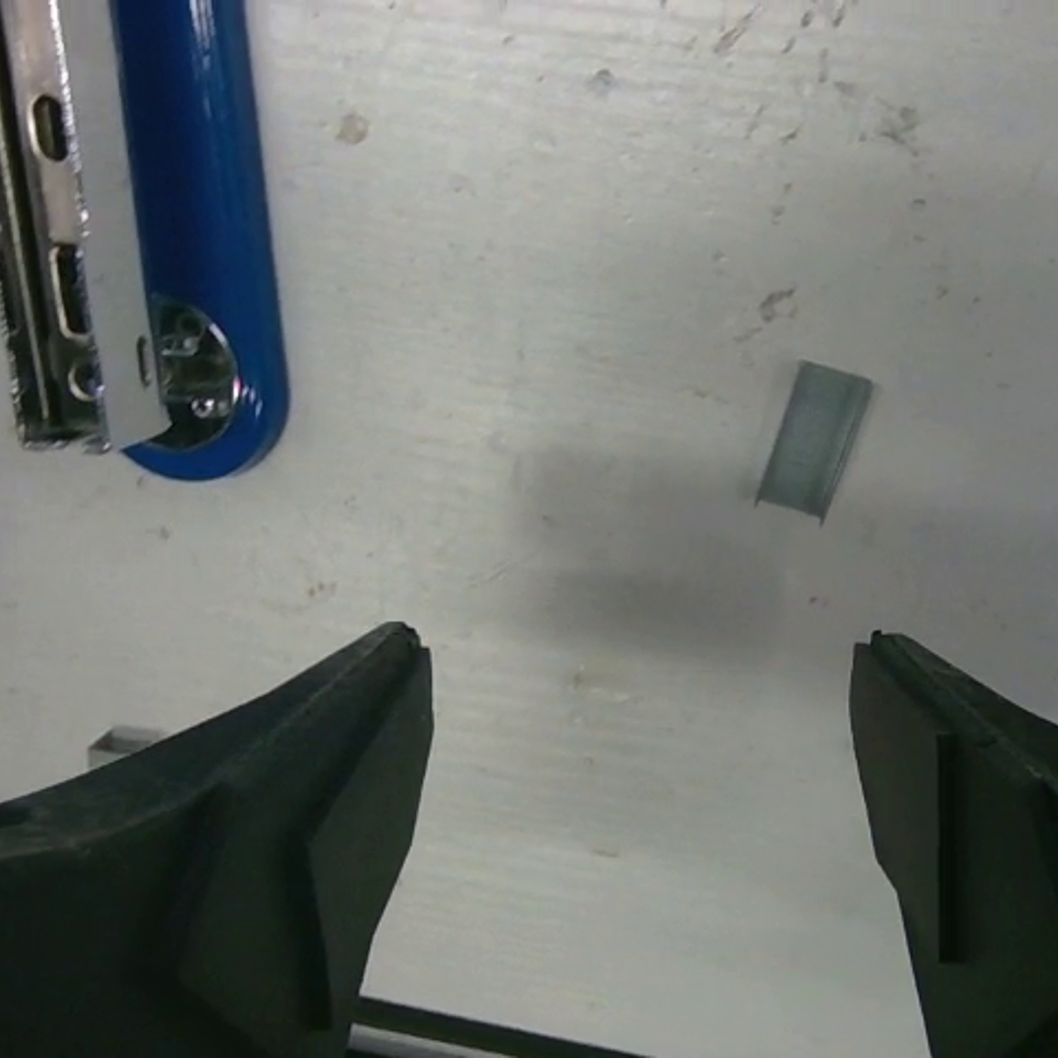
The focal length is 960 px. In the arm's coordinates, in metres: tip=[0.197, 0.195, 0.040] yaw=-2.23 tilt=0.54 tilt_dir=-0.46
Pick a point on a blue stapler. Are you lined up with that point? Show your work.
Blue stapler: at (111, 78)
Where the gripper would land: (664, 561)
Offset right in the image ≈ -0.081 m
Offset up in the image ≈ 0.083 m
Image right, in the arm's axes = (cos(yaw), sin(yaw)) = (cos(-2.23), sin(-2.23)) = (-0.612, -0.790)
Image up, in the arm's axes = (-sin(yaw), cos(yaw)) = (0.790, -0.612)
Move = offset right × image right + offset up × image up = -0.081 × (-0.612, -0.790) + 0.083 × (0.790, -0.612) = (0.115, 0.013) m
Goal = tip + move = (0.197, 0.195) + (0.115, 0.013) = (0.312, 0.208) m
Distance to move = √(0.115² + 0.013²) = 0.116 m
Lined up (within 0.02 m)? 0.116 ≥ 0.02, so no
